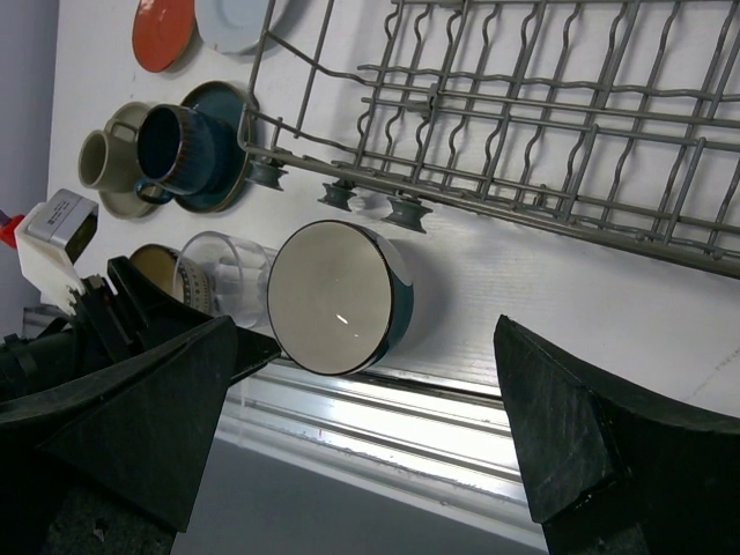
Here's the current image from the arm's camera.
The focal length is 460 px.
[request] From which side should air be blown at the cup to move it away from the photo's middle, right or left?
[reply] right
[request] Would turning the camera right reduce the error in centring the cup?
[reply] no
